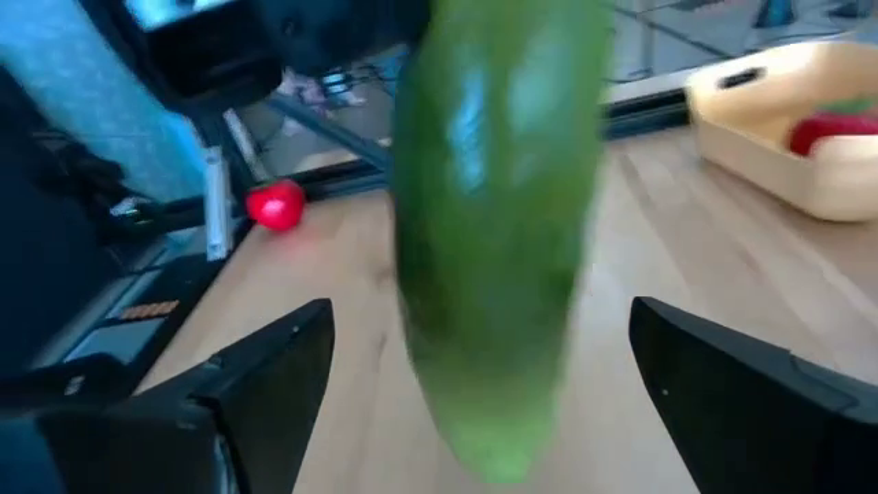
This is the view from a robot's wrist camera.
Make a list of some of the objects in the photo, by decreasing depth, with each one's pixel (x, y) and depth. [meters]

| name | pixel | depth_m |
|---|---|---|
| red vegetable | [279, 206] | 0.549 |
| beige plastic basket | [744, 111] | 0.472 |
| red vegetable | [816, 126] | 0.352 |

